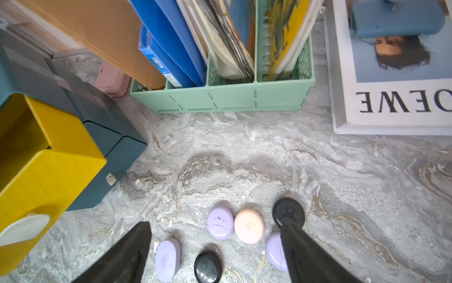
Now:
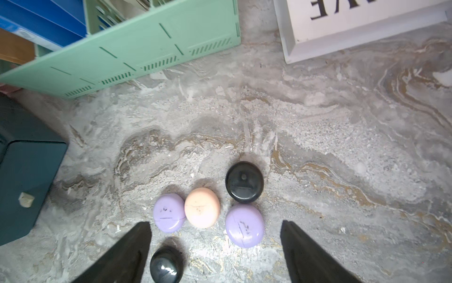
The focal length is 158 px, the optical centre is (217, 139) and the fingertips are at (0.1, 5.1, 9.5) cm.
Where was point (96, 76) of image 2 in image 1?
[188, 105]
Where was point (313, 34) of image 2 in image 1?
[361, 122]
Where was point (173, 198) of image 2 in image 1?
[226, 211]
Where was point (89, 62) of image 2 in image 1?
[193, 98]
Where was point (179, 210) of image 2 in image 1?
[230, 222]
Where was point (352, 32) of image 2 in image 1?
[390, 127]
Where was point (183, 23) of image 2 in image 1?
[269, 92]
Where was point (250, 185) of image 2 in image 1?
[294, 218]
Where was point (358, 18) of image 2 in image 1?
[396, 120]
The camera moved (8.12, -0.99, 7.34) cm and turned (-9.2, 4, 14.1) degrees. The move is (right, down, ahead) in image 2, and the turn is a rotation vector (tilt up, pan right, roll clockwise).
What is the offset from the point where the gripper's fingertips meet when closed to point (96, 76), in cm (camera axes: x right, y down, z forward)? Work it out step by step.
In image 1: (188, 105)
Lens distortion: small
Corrected for the turn = (188, 105) rotated by (9.2, -4, -14.1) degrees = (164, 87)
Shift in x = 164 - 96 = 68 px
Pixels from centre = 164 - 217 = -53 px
Depth = (focal length × move right - pixels from centre × move ahead) / shift = (158 × 8.12 - (-53) × 7.34) / 68 = (1282.96 - (-389.02)) / 68 = 1671.98 / 68 = 24.6 cm
Right of the camera ≈ -18.8 cm
Down from the camera ≈ -9.2 cm
Offset = (right, down, depth) - fingertips = (-18.8, -9.2, 24.6) - (0.1, 5.1, 9.5) = (-18.9, -14.3, 15.1) cm
Is that point where the fingertips would close? no
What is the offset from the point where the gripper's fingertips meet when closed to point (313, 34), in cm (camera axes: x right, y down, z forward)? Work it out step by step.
In image 1: (361, 122)
Lens distortion: small, but non-square pixels can throw off triangulation
Depth ≈ 16.6 cm
Right of the camera ≈ 10.2 cm
Down from the camera ≈ -10.3 cm
Offset = (right, down, depth) - fingertips = (10.2, -10.3, 16.6) - (0.1, 5.1, 9.5) = (10.1, -15.4, 7.1) cm
Is that point where the fingertips would close? no
